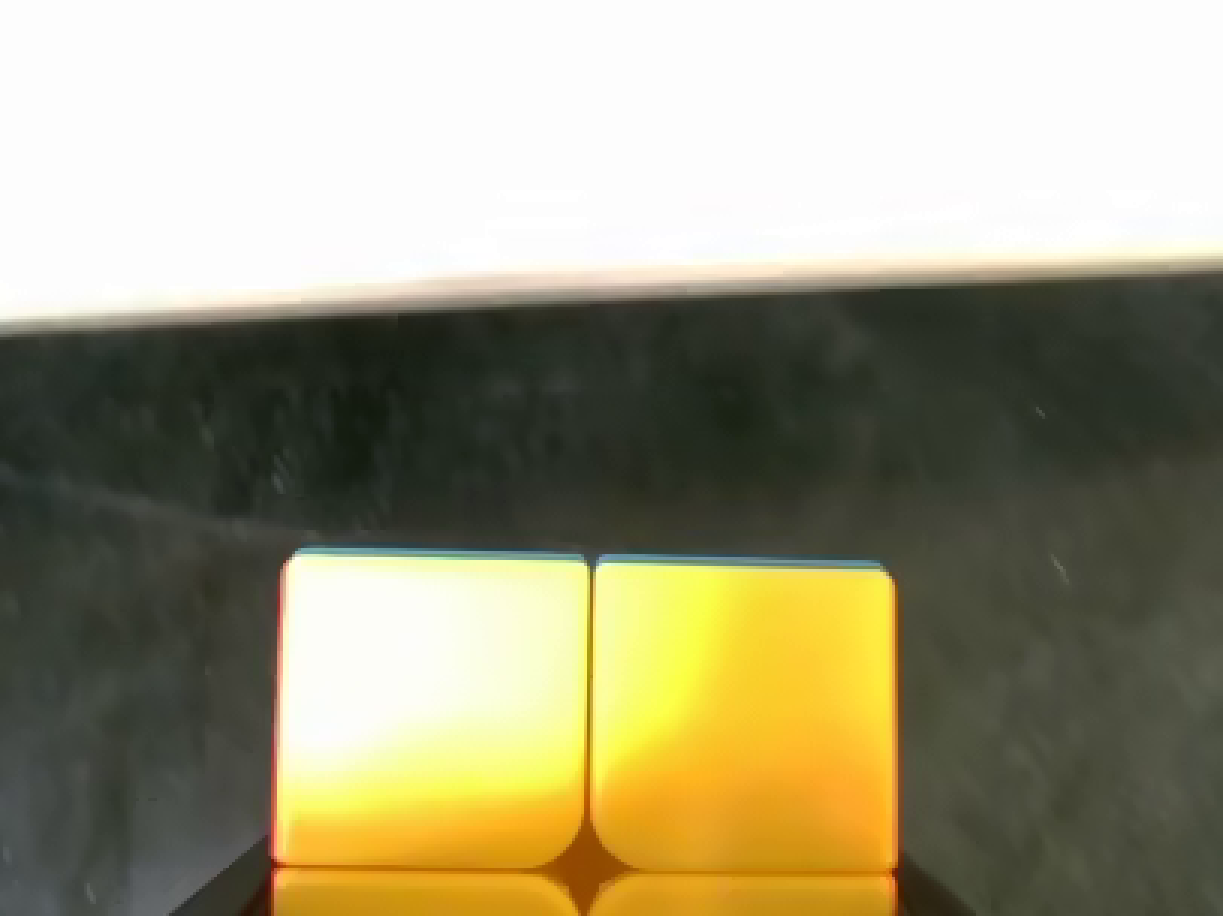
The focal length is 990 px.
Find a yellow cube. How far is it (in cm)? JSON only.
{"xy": [748, 649], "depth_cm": 8.8}
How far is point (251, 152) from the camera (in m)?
0.174
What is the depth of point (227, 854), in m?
0.234
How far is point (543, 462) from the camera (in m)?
0.260
